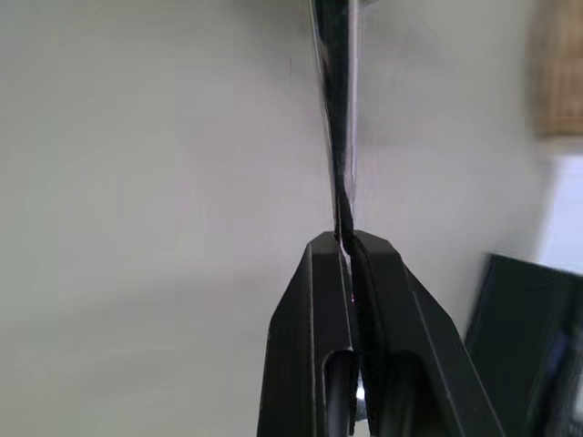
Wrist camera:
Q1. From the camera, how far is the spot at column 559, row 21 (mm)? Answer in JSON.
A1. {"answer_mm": 331}

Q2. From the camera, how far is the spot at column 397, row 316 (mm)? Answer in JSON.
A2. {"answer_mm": 63}

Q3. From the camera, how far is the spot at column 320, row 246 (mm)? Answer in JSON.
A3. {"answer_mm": 83}

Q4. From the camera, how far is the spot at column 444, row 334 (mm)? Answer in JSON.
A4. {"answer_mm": 62}

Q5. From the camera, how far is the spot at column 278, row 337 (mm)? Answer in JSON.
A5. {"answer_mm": 63}

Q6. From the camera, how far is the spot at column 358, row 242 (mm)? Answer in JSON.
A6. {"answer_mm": 82}

